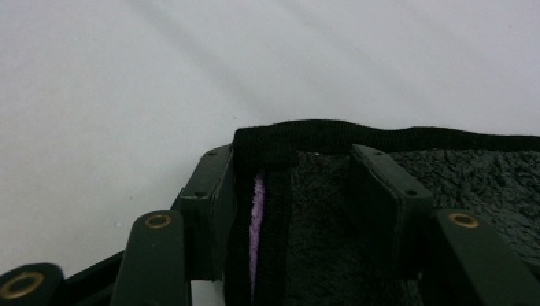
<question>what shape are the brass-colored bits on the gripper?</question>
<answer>small round rings</answer>
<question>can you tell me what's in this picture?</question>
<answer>a dark gripper is positioned over the corner of a fuzzy dark cloth with black trim and a strip of purple showing, all on a plain whitish surface.</answer>
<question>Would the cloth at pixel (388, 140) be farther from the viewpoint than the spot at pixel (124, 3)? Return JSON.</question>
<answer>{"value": false}</answer>
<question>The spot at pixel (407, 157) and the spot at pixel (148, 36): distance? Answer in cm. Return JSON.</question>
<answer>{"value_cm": 12.6}</answer>
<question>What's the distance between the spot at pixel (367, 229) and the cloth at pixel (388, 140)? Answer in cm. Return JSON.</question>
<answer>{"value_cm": 4.5}</answer>
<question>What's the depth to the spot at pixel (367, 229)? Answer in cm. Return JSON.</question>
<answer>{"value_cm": 8.4}</answer>
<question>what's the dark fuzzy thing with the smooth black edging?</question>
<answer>it looks like a piece of fleecy cloth with a bound edge.</answer>
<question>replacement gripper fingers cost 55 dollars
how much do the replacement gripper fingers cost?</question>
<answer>they cost 55 dollars.</answer>
